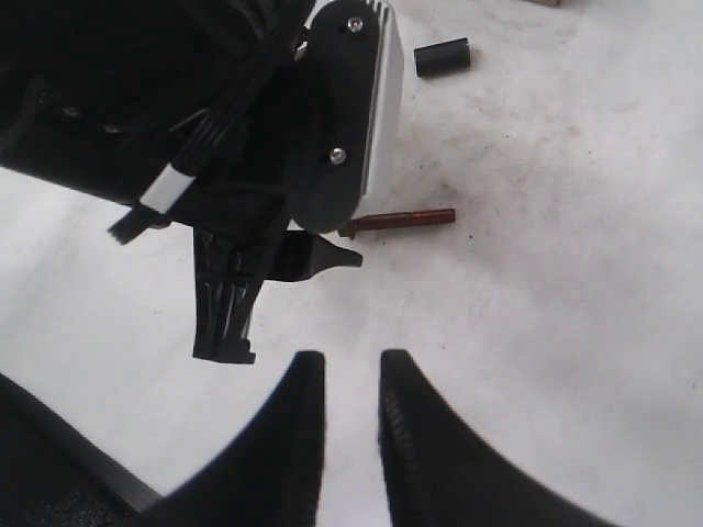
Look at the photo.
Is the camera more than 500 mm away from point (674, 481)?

no

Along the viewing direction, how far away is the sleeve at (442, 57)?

335 mm

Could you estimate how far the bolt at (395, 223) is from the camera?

332 mm

